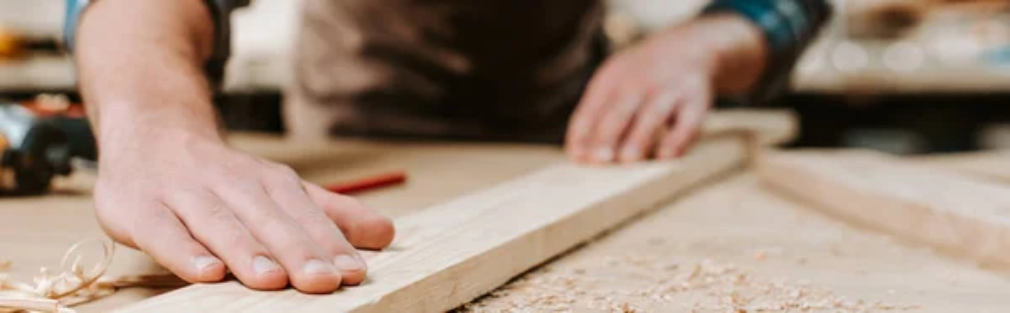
Question: Not the length, the width: how wide is the red pencil?
Answer: 0.8 cm.

